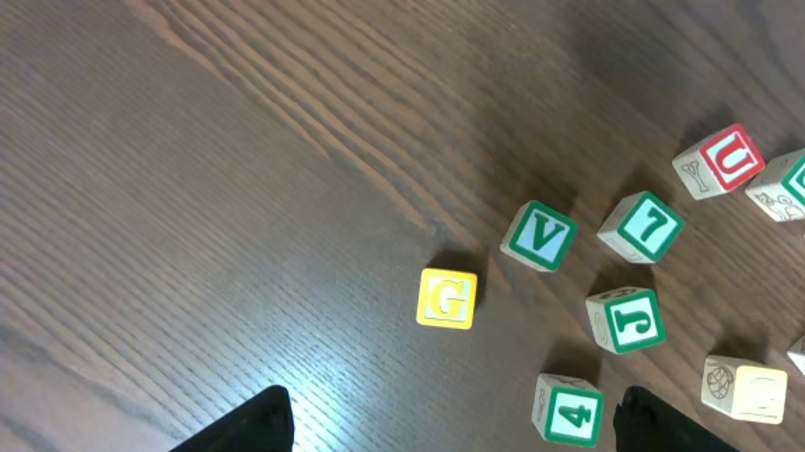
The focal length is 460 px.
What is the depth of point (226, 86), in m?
0.273
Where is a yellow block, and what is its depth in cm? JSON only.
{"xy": [445, 301], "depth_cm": 24.5}
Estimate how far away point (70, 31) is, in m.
0.270
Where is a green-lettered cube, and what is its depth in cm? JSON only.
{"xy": [567, 406], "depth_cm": 24.8}
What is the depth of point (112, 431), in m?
0.265
